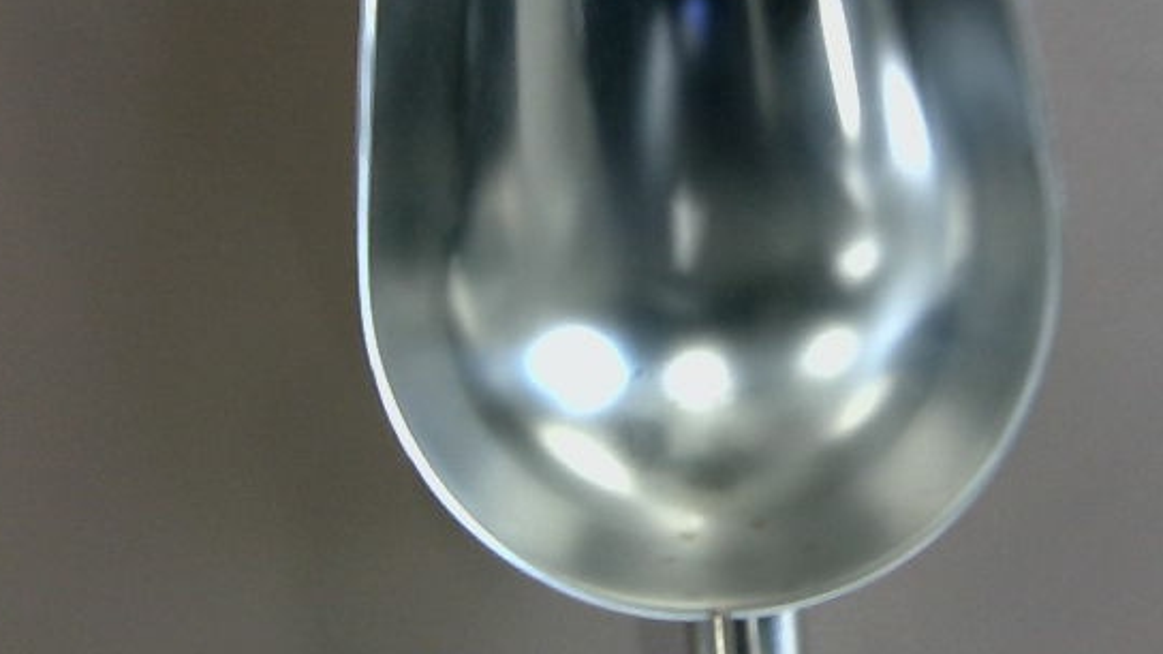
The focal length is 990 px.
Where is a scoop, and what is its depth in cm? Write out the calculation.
Position in the image: (706, 206)
Opposite edges: (360, 210), (1055, 210)
Size in pixels = 1055 - 360 = 695 px
Real size: about 11.1 cm
Depth = focal length * real size / size in pixels = 990 * 11.1 / 695 = 15.8 cm
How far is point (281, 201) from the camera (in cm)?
16.6
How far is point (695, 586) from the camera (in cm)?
15.0
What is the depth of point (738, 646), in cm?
19.2
